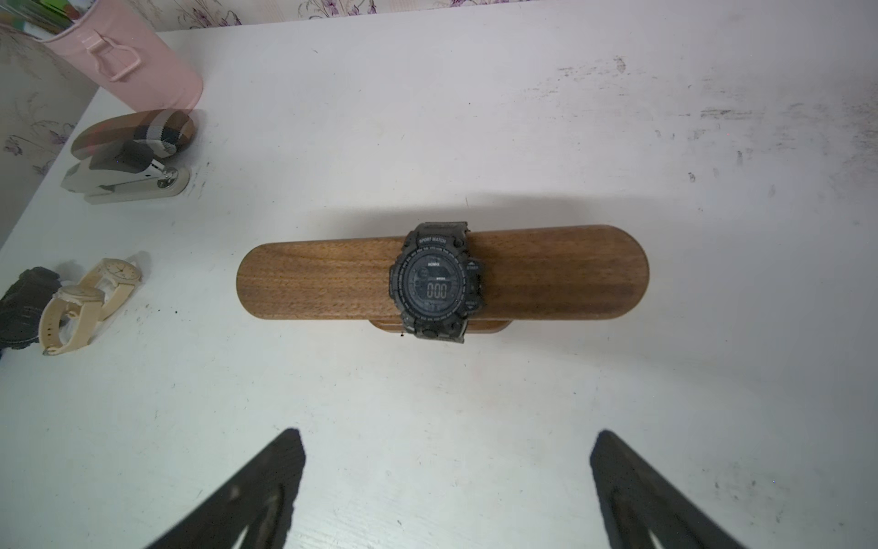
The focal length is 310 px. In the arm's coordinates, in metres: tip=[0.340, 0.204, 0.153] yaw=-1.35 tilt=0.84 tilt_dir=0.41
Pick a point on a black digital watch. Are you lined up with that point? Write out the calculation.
Black digital watch: at (440, 282)
Going straight down, the gripper lands at: (483, 417)
Error right in the picture ≈ -0.013 m
Error up in the picture ≈ 0.067 m
Picture right, in the arm's axes = (cos(yaw), sin(yaw)) = (cos(-1.35), sin(-1.35)) = (0.219, -0.976)
Picture up, in the arm's axes = (-sin(yaw), cos(yaw)) = (0.976, 0.219)
Move = error right × picture right + error up × picture up = -0.013 × (0.219, -0.976) + 0.067 × (0.976, 0.219) = (0.063, 0.027) m
New position = tip + move = (0.340, 0.204) + (0.063, 0.027) = (0.403, 0.231) m
Distance to move = √(0.063² + 0.027²) = 0.069 m
Lined up (within 0.02 m)? 0.069 ≥ 0.02, so no
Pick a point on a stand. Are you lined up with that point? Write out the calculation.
Stand: at (332, 277)
Going straight down, the gripper lands at: (483, 417)
Error right in the picture ≈ -0.087 m
Error up in the picture ≈ 0.080 m
Picture right, in the arm's axes = (cos(yaw), sin(yaw)) = (cos(-1.35), sin(-1.35)) = (0.219, -0.976)
Picture up, in the arm's axes = (-sin(yaw), cos(yaw)) = (0.976, 0.219)
Move = error right × picture right + error up × picture up = -0.087 × (0.219, -0.976) + 0.080 × (0.976, 0.219) = (0.059, 0.102) m
New position = tip + move = (0.340, 0.204) + (0.059, 0.102) = (0.399, 0.306) m
Distance to move = √(0.059² + 0.102²) = 0.118 m
Lined up (within 0.02 m)? 0.118 ≥ 0.02, so no
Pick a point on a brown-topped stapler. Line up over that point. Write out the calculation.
Brown-topped stapler: at (129, 156)
Going straight down, the gripper lands at: (483, 417)
Error right in the picture ≈ -0.363 m
Error up in the picture ≈ 0.235 m
Picture right, in the arm's axes = (cos(yaw), sin(yaw)) = (cos(-1.35), sin(-1.35)) = (0.219, -0.976)
Picture up, in the arm's axes = (-sin(yaw), cos(yaw)) = (0.976, 0.219)
Move = error right × picture right + error up × picture up = -0.363 × (0.219, -0.976) + 0.235 × (0.976, 0.219) = (0.150, 0.406) m
New position = tip + move = (0.340, 0.204) + (0.150, 0.406) = (0.490, 0.610) m
Distance to move = √(0.150² + 0.406²) = 0.433 m
Lined up to begin with (within 0.02 m)? 0.433 ≥ 0.02, so no
